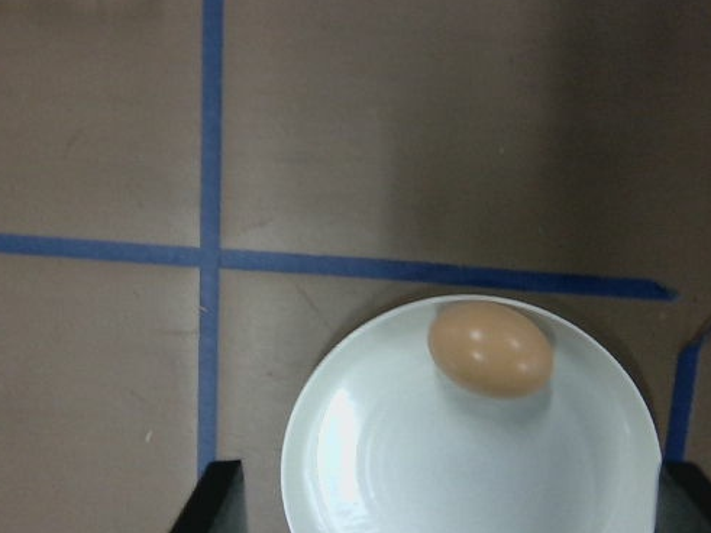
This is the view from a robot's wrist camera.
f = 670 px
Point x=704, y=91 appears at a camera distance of 30.7 cm.
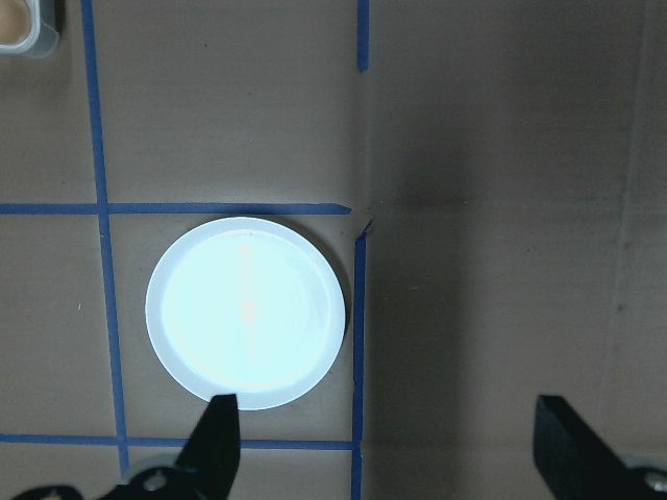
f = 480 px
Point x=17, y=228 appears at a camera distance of 45.0 cm.
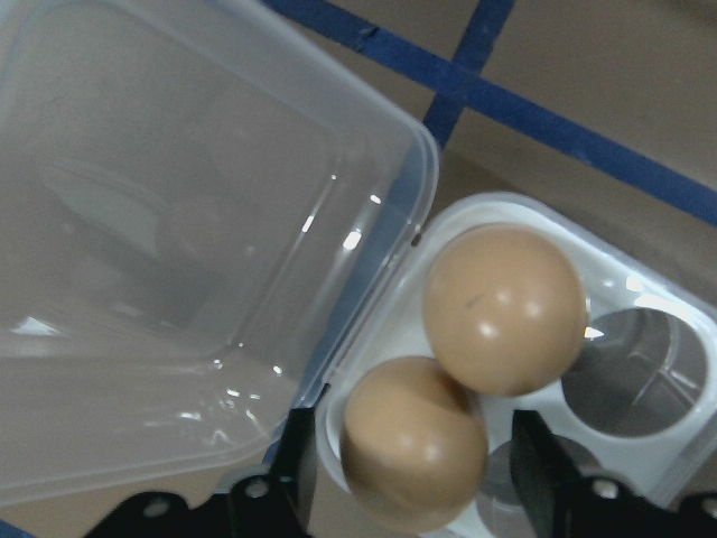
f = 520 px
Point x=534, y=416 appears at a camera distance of 14.2 cm.
